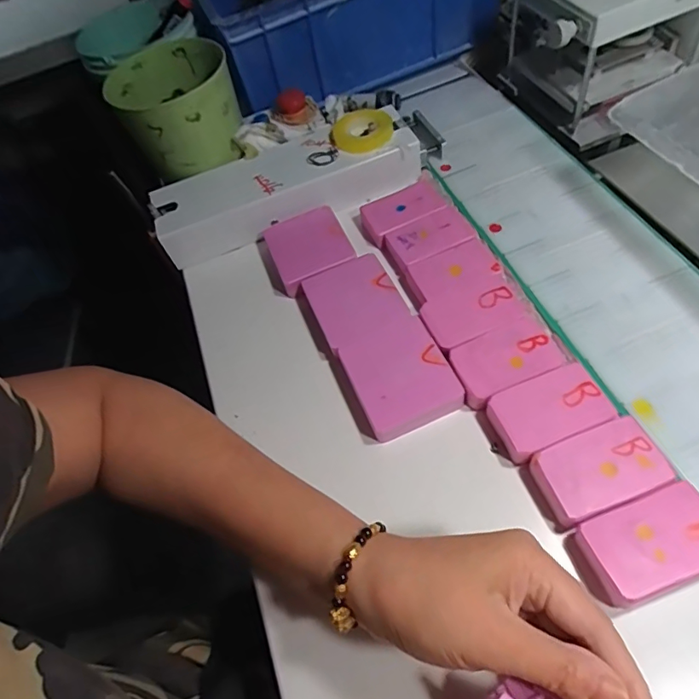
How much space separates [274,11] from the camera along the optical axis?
1.568 feet

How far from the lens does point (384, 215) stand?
45.0 centimetres

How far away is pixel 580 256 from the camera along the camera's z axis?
0.397 m

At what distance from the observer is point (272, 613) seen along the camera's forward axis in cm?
30.1

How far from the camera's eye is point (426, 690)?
0.881 feet

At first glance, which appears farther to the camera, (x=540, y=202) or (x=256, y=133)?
(x=256, y=133)

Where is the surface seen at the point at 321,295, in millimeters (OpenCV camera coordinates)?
(-23, -45, 410)

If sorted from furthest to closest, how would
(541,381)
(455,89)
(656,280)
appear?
(455,89) > (656,280) > (541,381)

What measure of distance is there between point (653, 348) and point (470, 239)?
162 millimetres

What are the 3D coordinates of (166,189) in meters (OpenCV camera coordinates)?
(-0.177, -0.155, 0.479)

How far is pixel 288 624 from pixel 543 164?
1.447 feet

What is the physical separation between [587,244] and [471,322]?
0.420ft

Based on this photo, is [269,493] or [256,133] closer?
[269,493]

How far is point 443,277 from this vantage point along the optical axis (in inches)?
15.46

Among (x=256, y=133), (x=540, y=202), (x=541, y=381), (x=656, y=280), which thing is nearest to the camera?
(x=541, y=381)

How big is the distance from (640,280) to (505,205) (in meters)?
0.130

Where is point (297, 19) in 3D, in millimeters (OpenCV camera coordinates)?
(-53, -339, 506)

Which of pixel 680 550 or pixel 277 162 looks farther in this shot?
pixel 277 162

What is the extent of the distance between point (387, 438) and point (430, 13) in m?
0.489

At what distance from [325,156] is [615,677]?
430mm

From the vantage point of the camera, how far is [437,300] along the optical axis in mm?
382

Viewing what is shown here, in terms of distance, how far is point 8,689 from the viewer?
0.617 ft

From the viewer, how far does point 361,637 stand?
0.947 ft
